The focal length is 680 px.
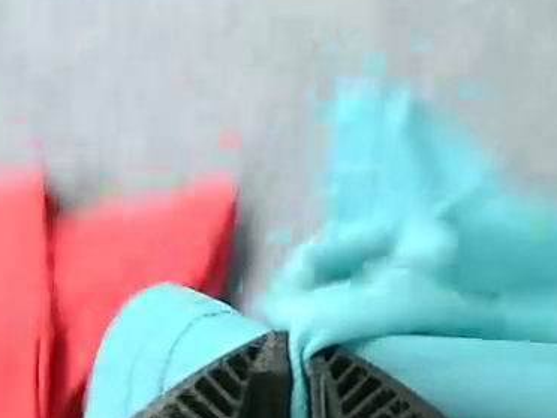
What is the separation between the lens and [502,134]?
28.1 centimetres

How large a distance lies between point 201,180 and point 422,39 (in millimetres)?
114

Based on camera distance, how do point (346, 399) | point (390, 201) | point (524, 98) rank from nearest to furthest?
point (346, 399) < point (390, 201) < point (524, 98)

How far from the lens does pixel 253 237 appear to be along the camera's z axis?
0.928ft

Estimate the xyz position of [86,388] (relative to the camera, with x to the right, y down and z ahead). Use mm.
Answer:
(-64, 60, 232)

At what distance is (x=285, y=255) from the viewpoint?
280 millimetres

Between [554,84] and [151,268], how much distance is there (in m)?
0.182

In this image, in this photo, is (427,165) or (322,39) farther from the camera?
(322,39)

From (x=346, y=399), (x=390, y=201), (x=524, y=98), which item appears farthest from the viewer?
(x=524, y=98)

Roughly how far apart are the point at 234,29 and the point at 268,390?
221 mm

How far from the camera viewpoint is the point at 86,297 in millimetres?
241

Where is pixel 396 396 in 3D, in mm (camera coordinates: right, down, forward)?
(19, 30, 107)

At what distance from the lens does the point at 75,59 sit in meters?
0.311

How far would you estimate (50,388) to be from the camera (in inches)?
8.91

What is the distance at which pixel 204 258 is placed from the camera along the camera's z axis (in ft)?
0.827

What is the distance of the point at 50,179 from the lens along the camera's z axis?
0.299 m

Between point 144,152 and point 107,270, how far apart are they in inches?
2.69

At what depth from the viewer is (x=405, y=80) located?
291mm

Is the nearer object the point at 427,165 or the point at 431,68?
the point at 427,165

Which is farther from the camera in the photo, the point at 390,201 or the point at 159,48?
the point at 159,48

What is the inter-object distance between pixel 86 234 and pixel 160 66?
0.292ft

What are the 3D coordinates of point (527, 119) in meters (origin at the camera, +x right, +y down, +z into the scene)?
(0.105, -0.038, 0.281)
